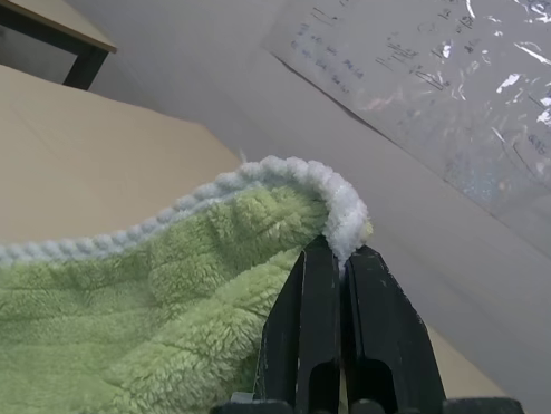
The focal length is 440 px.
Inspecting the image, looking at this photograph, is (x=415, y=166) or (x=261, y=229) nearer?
(x=261, y=229)

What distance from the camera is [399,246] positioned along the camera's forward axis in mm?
1077

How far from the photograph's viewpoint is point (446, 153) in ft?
3.36

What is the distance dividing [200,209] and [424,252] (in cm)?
99.4

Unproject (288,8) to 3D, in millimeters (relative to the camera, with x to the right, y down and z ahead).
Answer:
(36, -539, 1202)

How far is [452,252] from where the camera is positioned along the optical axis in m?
1.02

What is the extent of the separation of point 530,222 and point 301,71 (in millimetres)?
674

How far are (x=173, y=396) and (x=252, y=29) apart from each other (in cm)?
127.2

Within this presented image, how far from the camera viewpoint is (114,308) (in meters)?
0.16

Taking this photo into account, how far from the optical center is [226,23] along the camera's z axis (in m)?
1.30

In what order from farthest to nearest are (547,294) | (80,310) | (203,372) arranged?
1. (547,294)
2. (80,310)
3. (203,372)

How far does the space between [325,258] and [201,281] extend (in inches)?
1.98

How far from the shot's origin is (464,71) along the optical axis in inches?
39.69

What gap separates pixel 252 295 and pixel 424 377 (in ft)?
0.18

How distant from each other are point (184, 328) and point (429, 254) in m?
1.01

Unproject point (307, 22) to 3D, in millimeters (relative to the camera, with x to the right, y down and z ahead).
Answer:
(86, -490, 1178)

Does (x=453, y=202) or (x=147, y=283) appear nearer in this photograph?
(x=147, y=283)

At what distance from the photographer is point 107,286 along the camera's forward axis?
6.36 inches

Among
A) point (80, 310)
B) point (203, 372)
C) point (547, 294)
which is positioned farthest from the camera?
point (547, 294)

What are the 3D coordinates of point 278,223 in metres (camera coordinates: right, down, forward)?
(0.001, 0.005, 0.127)

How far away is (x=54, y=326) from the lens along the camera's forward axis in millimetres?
167

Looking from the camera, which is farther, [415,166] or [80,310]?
[415,166]

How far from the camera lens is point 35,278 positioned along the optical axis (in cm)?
17.1
